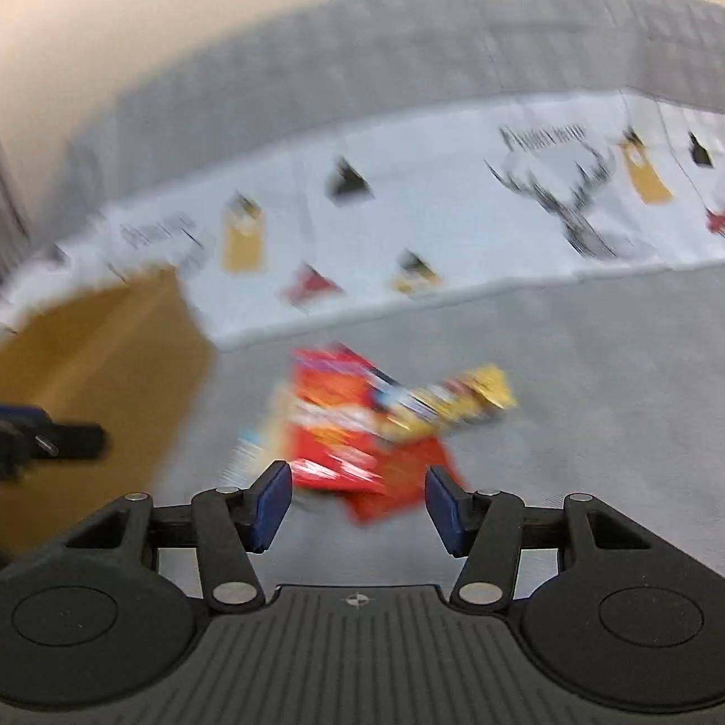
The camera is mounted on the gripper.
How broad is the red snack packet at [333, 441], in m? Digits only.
0.062
